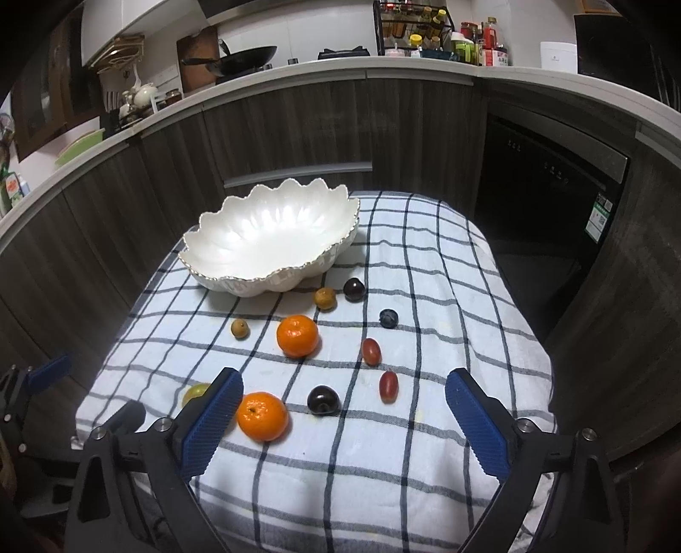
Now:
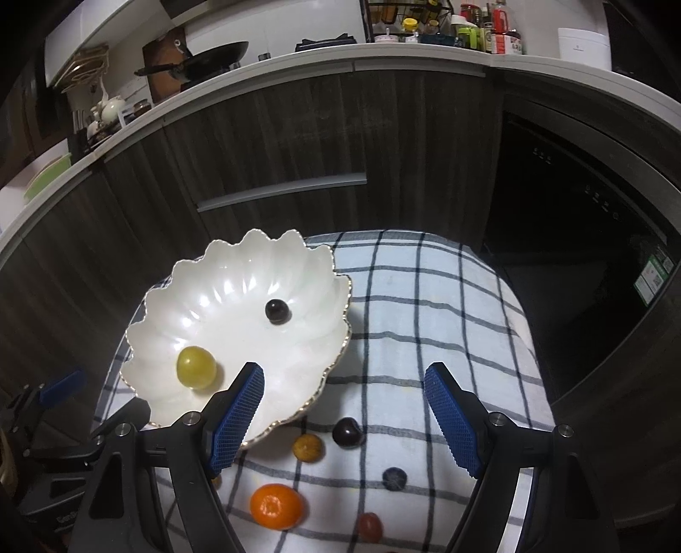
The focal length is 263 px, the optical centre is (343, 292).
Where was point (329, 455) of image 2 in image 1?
[340, 306]
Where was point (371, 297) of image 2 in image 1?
[372, 224]
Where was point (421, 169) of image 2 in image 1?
[418, 161]
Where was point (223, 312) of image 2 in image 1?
[261, 234]
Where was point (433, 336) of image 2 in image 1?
[416, 244]
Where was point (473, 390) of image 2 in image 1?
[445, 271]
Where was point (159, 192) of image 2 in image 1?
[191, 169]
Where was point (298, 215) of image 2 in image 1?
hidden
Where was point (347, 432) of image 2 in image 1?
[354, 283]
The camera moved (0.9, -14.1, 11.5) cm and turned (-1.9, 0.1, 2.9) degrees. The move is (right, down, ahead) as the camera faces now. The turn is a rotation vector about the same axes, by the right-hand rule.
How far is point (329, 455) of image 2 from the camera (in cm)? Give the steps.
Match in image 1: (340, 306)
Lens distortion: too large to triangulate
Depth ~ 20.5 cm
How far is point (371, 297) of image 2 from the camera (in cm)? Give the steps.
Match in image 1: (372, 224)
Lens distortion: small
Corrected for the turn = (372, 224) rotated by (1.9, -0.1, -2.9) degrees = (368, 213)
Parallax in y = 213 - 297 = -84 px
Pixels from centre = 213 - 292 = -79 px
Depth = (focal length * move down - pixels from centre * move ahead) / parallax = (263 * (-14.1) - (-79) * 11.5) / (-84) = (-3708.3 - (-908.5)) / (-84) = -2799.8 / (-84) = 33.3 cm
